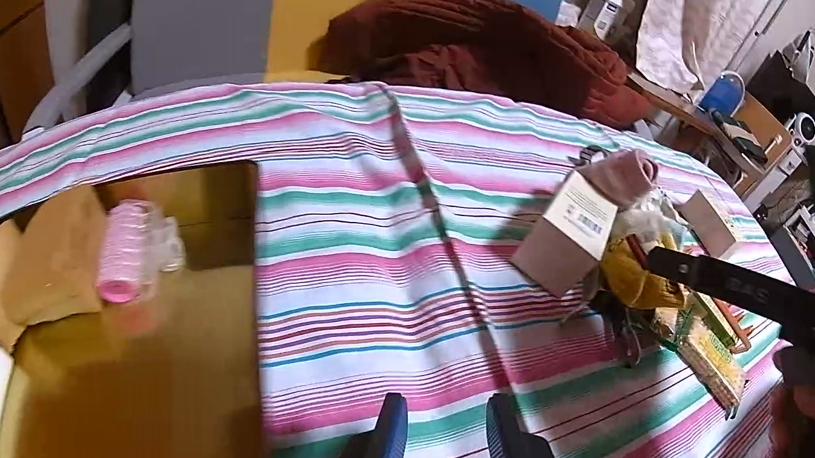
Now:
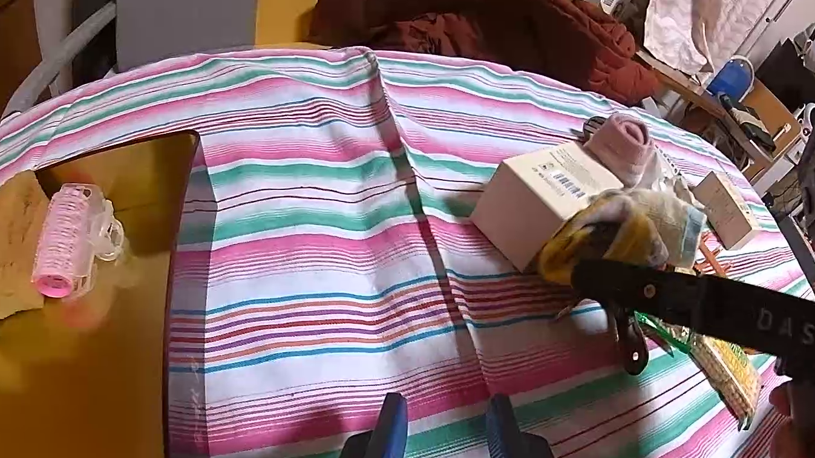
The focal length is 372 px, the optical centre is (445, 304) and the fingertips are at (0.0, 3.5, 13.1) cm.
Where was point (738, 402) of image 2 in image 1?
[724, 394]
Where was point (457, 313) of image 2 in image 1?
[480, 317]
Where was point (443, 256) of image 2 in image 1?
[466, 272]
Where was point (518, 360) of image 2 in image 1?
[532, 355]
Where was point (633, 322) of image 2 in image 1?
[626, 324]
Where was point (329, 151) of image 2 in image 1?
[362, 181]
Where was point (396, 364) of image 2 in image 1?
[431, 359]
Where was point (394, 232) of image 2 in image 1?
[424, 251]
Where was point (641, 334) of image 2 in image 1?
[633, 335]
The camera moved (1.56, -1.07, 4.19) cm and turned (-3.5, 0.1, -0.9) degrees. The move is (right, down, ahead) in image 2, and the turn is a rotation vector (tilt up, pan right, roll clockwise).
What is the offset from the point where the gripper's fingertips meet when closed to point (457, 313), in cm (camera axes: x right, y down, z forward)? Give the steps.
Match in image 1: (480, 317)
Lens distortion: small
Corrected for the turn = (480, 317) rotated by (3.5, -0.1, 0.9) degrees = (479, 295)
Parallax in x = 479 − 457 = 22 px
Pixels from centre = 479 − 445 = 34 px
Depth = (focal length × move right − pixels from centre × move ahead) / parallax = (372 × 1.56 − 34 × 4.19) / 22 = (580.32 − 142.46) / 22 = 437.86 / 22 = 19.9 cm
Right of the camera = (x − centre x) × depth / focal length = (457 − 445) × 19.9 / 372 = 0.6 cm
Down from the camera = (y − centre y) × depth / focal length = (313 − 304) × 19.9 / 372 = 0.5 cm
Offset = (right, down, depth) − fingertips = (0.6, 0.5, 19.9) − (0.0, 3.5, 13.1) = (0.6, -3.0, 6.8) cm
Between the fingers? no
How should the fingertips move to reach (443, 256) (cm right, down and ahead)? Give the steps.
Match in image 1: (466, 272)
Lens distortion: small
Corrected for the turn = (466, 272) rotated by (3.5, -0.1, 0.9) degrees = (466, 249)
Parallax in x = 466 − 443 = 23 px
Pixels from centre = 466 − 445 = 21 px
Depth = (focal length × move right − pixels from centre × move ahead) / parallax = (372 × 1.56 − 21 × 4.19) / 23 = (580.32 − 87.99) / 23 = 492.33 / 23 = 21.4 cm
Right of the camera = (x − centre x) × depth / focal length = (443 − 445) × 21.4 / 372 = -0.1 cm
Down from the camera = (y − centre y) × depth / focal length = (256 − 304) × 21.4 / 372 = -2.8 cm
Offset = (right, down, depth) − fingertips = (-0.1, -2.8, 21.4) − (0.0, 3.5, 13.1) = (-0.1, -6.3, 8.3) cm
Between the fingers? no
